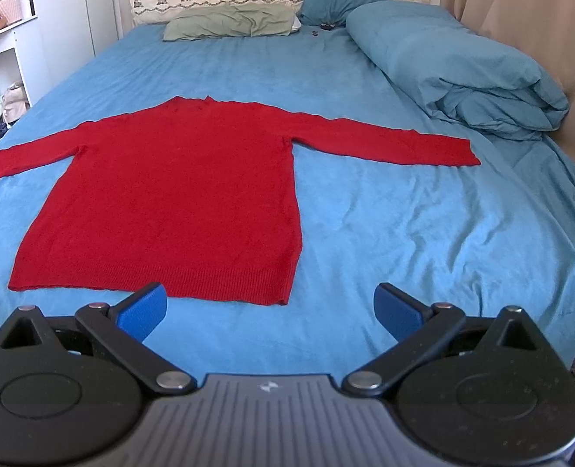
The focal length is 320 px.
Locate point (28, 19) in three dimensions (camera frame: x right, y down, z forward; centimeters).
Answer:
(-101.2, -83.2, 74.3)

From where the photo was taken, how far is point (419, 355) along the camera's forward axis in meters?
0.068

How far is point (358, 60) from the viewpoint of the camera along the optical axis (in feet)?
3.593

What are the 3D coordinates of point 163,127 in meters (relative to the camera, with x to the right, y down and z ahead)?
(-0.286, -0.245, 0.683)

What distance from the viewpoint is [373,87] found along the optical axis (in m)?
0.891

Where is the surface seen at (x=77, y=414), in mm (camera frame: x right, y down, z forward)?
(-37, 33, 43)

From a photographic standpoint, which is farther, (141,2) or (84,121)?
(141,2)

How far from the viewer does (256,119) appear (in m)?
0.709

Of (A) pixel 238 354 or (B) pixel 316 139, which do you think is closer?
(A) pixel 238 354

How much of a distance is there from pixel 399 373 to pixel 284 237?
1.280ft

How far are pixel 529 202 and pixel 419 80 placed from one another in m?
0.414

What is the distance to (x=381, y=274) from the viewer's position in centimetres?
41.3

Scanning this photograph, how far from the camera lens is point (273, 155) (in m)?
0.595

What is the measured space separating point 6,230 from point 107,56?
3.799 feet

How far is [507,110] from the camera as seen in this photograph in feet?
2.239

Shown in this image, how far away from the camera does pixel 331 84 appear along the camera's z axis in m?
0.900

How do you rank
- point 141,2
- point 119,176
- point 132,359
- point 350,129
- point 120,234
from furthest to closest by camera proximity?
1. point 141,2
2. point 350,129
3. point 119,176
4. point 120,234
5. point 132,359

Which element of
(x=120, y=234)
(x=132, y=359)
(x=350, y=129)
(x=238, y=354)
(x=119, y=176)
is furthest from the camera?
(x=350, y=129)

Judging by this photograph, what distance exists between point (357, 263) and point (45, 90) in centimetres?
137.2

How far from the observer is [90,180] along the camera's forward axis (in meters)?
0.532

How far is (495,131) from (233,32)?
45.91 inches

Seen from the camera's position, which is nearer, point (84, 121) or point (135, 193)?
point (135, 193)

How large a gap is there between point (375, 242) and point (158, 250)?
12.01 inches
